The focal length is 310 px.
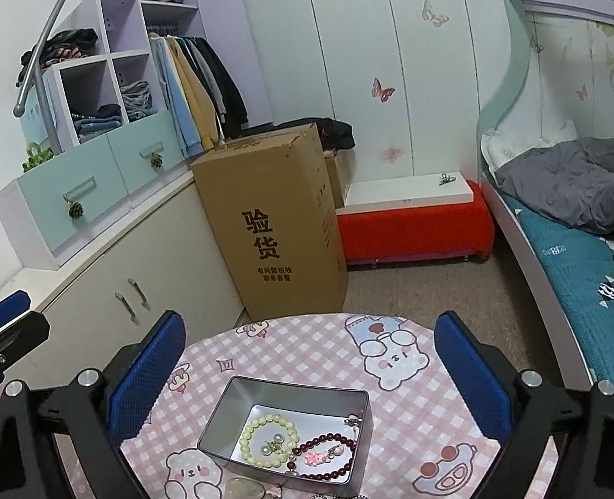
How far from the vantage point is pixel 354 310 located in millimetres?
1420

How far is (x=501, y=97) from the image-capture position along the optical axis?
4.010 feet

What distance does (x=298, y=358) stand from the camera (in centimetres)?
38.7

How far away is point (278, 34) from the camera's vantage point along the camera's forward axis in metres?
1.337

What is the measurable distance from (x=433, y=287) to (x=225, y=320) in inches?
38.60

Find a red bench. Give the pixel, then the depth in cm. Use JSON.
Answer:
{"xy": [415, 226], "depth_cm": 139.1}

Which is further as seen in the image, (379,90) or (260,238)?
(379,90)

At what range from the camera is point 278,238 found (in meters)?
1.182

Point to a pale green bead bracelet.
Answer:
(259,432)

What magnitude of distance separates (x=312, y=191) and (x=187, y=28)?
4.043 ft

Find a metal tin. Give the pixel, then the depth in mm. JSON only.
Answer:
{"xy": [229, 412], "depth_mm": 286}

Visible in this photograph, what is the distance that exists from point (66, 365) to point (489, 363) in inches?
34.82

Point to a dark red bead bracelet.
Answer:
(330, 438)

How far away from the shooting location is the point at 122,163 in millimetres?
908

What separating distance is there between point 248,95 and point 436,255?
128.4 cm

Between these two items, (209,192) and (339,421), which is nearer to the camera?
(339,421)

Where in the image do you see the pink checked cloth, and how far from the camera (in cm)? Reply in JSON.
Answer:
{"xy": [310, 351], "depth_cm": 39.3}

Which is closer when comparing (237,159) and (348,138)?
(237,159)

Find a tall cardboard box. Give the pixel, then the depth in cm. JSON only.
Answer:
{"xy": [274, 226], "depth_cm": 115.3}

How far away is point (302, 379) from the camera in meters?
0.357

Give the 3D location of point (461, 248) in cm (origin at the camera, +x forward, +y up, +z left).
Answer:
(140.5, -0.6, -76.5)

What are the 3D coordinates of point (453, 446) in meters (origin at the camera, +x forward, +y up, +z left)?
(0.235, -0.198, -0.142)

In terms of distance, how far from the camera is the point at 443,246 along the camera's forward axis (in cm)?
142.1
